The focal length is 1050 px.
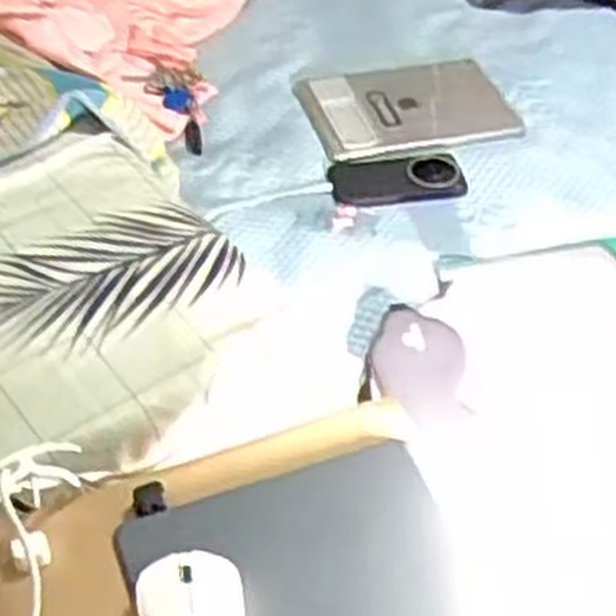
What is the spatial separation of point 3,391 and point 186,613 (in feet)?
0.987

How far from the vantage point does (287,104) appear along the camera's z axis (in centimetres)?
130.2

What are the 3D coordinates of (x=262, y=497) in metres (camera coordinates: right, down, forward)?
(-0.030, 0.127, 0.703)

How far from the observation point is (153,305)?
898 millimetres

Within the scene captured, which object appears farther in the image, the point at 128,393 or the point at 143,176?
the point at 143,176

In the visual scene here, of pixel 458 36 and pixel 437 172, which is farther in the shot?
pixel 458 36

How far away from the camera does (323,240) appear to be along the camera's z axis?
3.587 feet

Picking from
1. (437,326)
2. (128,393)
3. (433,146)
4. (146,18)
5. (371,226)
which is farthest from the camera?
(146,18)

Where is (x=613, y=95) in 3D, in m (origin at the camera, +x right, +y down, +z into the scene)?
(0.390, -0.271, 1.333)

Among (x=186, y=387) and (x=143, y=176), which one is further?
(x=143, y=176)

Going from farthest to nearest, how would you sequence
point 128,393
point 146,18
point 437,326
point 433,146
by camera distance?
point 146,18
point 433,146
point 437,326
point 128,393

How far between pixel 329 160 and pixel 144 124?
21.5 cm

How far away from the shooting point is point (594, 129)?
1.280m

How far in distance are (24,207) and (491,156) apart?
544 millimetres

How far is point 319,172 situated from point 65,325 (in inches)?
16.79

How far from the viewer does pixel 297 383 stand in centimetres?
88.4

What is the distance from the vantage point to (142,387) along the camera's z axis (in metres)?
0.833

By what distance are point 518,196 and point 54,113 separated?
0.509 meters

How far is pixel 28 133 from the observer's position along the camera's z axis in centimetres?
106.6

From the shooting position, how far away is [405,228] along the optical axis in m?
1.100

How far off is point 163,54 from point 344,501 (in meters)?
0.795

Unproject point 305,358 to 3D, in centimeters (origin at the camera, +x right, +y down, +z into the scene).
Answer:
(-0.2, 4.4, 91.2)

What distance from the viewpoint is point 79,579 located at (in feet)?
2.124
